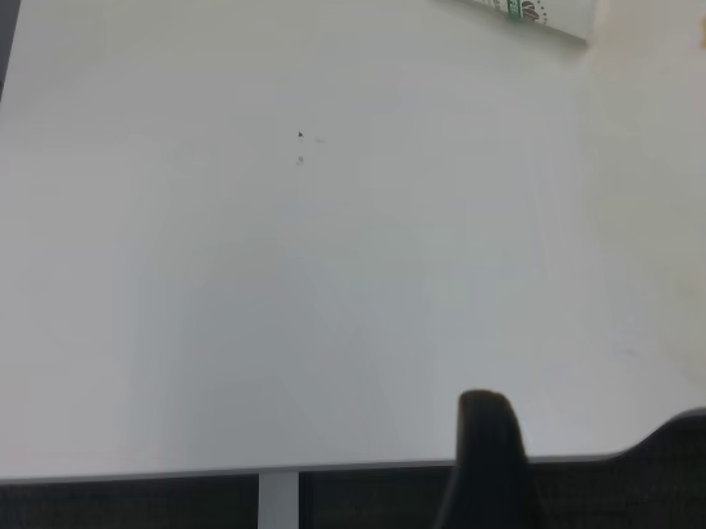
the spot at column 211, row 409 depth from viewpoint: 0.484 metres.
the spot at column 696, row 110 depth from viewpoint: 0.565 metres.
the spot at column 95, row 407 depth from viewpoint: 0.488 metres.
